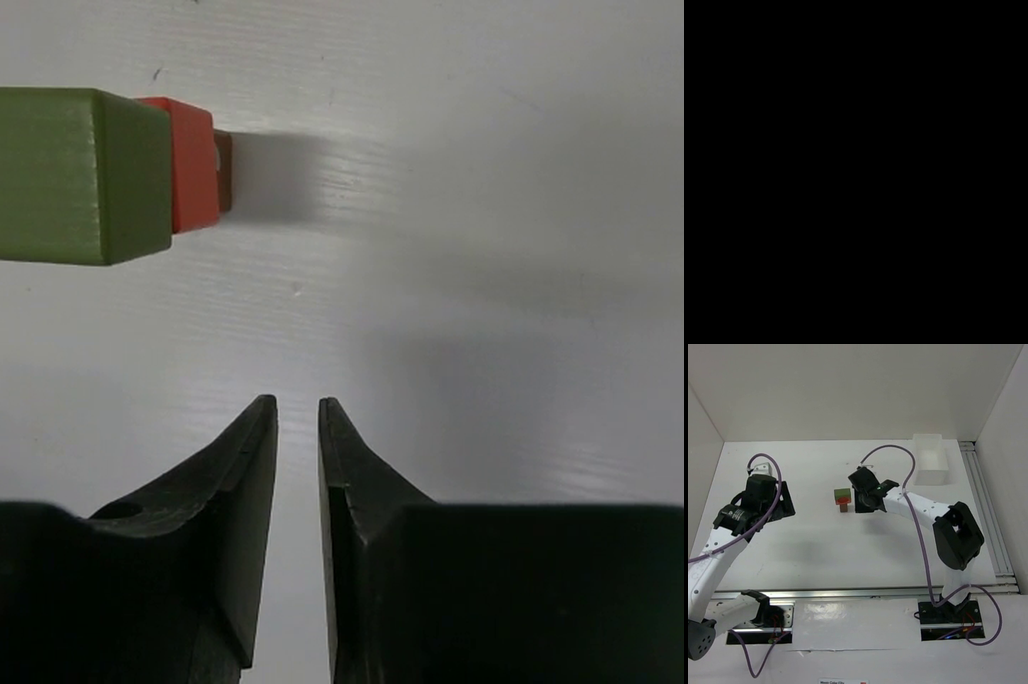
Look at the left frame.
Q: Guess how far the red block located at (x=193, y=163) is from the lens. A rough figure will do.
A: 14 cm
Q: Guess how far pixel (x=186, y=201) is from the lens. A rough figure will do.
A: 13 cm
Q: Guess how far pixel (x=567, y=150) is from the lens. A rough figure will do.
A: 19 cm
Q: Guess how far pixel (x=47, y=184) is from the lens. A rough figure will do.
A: 9 cm
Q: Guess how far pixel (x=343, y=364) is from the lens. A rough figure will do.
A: 22 cm
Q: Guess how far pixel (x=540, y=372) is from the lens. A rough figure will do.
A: 22 cm
